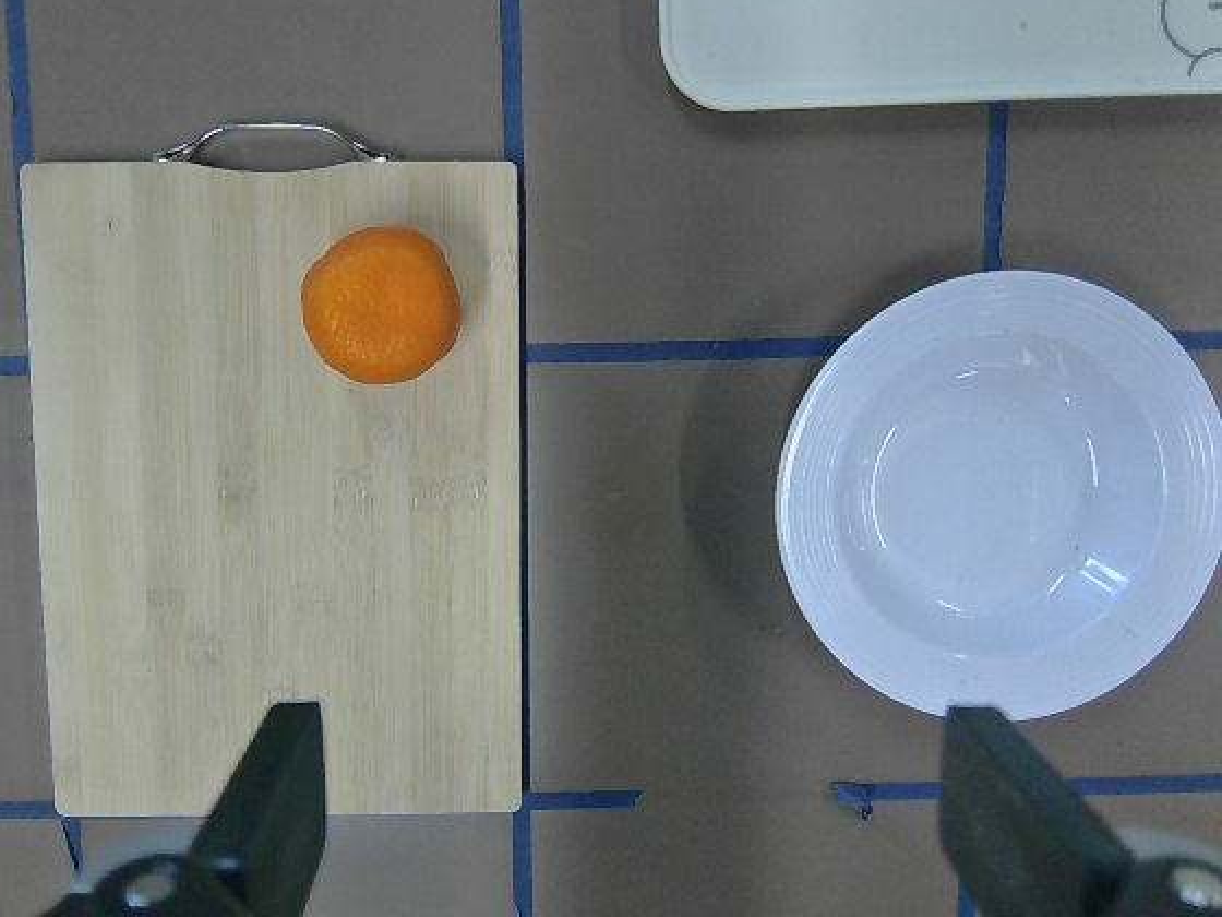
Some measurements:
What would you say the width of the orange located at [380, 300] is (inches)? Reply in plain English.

To fit around the orange located at [380, 300], the fingers should spread 2.6 inches.

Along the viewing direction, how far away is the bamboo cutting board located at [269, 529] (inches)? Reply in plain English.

The camera sees the bamboo cutting board located at [269, 529] at a depth of 20.0 inches.

